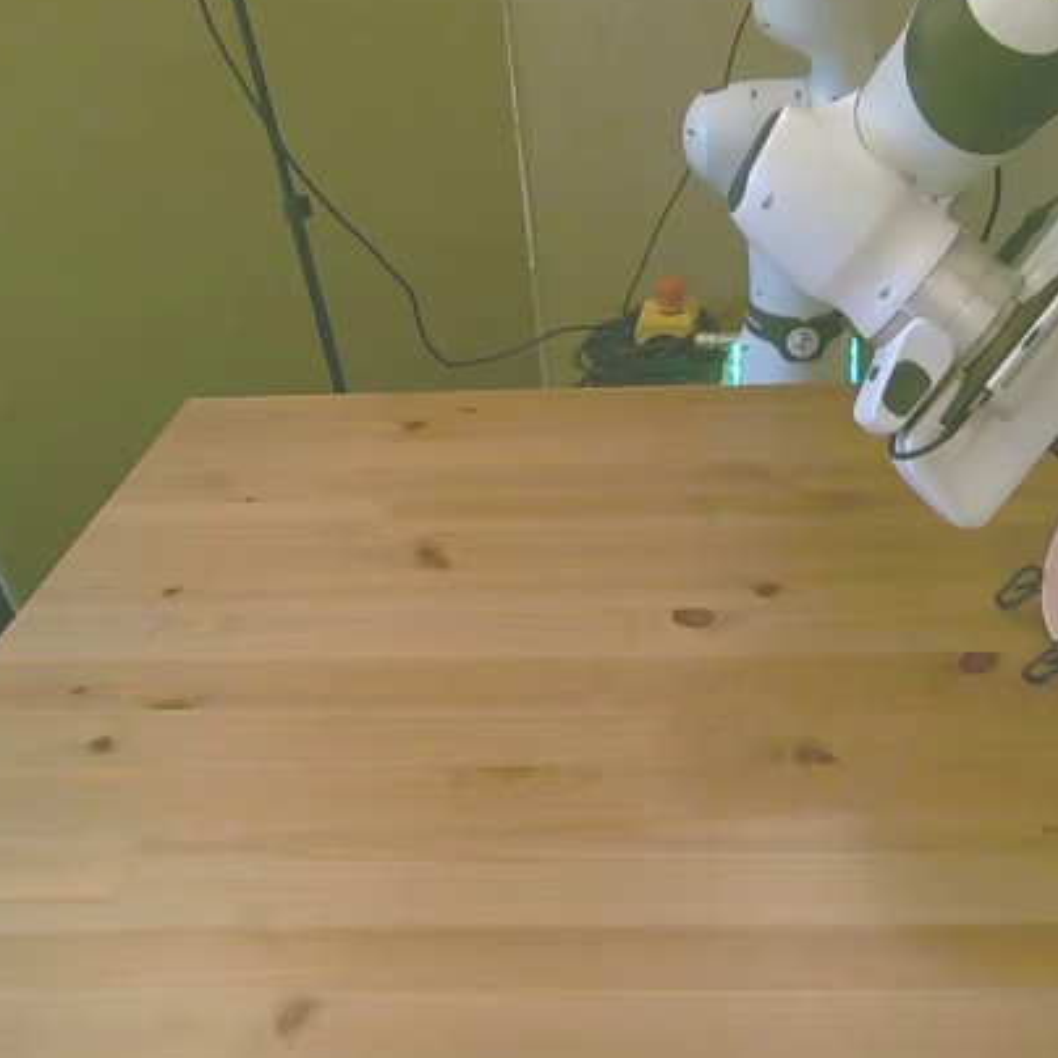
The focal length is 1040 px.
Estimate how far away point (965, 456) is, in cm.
62.1
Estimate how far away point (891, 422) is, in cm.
60.8
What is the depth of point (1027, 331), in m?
0.620
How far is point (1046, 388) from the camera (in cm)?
61.8
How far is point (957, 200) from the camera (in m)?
0.648
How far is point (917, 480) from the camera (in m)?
0.618
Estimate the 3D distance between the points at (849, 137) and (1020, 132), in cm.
10.9
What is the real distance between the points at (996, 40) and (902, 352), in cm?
17.1
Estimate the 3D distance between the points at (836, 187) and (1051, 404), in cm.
18.2
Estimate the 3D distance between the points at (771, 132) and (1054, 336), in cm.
20.6
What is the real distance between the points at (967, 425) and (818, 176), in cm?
17.2
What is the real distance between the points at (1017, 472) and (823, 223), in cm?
18.8
